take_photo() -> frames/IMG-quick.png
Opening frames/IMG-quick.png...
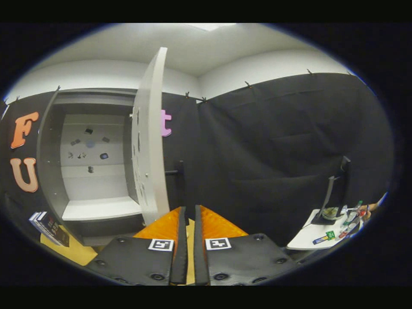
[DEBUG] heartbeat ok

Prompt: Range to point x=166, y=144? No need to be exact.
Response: About 114 centimetres.

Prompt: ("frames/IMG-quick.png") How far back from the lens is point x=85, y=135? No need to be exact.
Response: About 57 centimetres.

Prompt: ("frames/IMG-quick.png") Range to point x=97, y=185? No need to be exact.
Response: About 60 centimetres.

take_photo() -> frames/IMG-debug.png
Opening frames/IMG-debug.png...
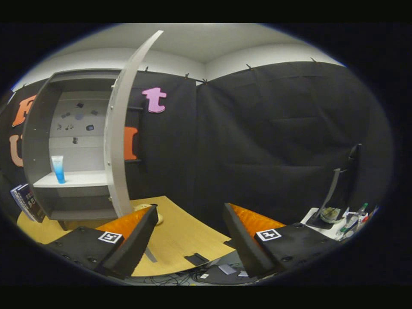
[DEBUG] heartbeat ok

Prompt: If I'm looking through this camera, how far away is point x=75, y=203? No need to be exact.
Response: About 50 centimetres.

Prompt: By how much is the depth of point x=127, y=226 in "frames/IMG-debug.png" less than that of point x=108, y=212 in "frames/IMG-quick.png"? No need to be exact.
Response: 38 centimetres.

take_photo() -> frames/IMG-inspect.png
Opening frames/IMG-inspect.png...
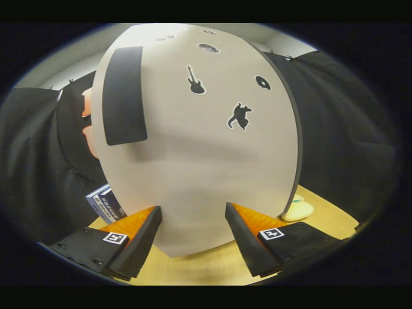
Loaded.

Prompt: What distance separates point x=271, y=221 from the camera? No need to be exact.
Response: About 10 centimetres.

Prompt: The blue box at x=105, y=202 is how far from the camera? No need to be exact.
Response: About 36 centimetres.

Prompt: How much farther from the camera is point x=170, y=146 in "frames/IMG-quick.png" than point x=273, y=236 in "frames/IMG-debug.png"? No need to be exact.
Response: 109 centimetres.

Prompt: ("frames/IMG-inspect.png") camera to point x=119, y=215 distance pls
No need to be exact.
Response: About 39 centimetres.

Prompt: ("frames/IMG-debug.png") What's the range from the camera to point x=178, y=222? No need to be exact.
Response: About 67 centimetres.

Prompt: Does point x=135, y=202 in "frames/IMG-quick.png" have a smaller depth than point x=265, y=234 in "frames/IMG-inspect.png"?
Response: No.

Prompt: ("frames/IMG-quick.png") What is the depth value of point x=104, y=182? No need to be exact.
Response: About 63 centimetres.

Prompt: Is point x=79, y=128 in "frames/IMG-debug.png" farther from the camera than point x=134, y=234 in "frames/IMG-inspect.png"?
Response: Yes.

